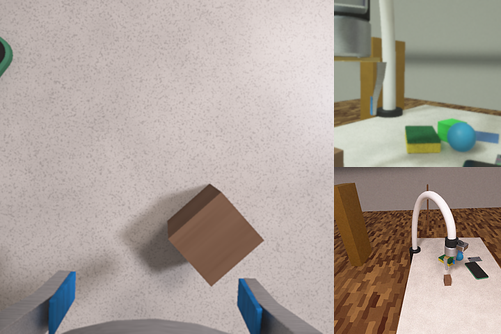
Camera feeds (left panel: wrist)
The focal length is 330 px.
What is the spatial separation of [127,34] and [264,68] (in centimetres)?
9.4

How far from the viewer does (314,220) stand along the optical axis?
228mm

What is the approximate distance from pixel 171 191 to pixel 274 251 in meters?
0.083

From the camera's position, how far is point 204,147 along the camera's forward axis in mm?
225

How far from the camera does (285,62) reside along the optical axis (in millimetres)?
223

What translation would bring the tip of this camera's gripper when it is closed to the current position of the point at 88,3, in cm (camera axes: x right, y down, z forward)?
(-4.8, -15.7, 8.8)

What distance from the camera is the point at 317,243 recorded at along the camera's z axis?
0.750 feet

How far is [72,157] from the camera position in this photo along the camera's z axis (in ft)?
0.738

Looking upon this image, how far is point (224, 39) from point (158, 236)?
14.1cm

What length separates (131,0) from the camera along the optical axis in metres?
0.220

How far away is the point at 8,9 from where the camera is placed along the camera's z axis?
0.220 m

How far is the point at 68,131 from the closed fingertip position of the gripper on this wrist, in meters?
0.133

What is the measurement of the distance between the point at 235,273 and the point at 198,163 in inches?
3.19

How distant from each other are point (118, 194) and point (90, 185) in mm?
20

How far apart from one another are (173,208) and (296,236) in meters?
0.087

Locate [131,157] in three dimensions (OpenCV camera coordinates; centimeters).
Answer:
(-2.4, -0.6, 22.5)

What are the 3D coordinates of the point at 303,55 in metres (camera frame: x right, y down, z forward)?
(0.092, -0.075, 0.223)

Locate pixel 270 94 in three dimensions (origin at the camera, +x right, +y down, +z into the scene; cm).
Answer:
(7.0, -4.9, 22.4)

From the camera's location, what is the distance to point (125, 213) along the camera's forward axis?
0.227 m

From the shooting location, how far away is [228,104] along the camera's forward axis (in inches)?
8.81
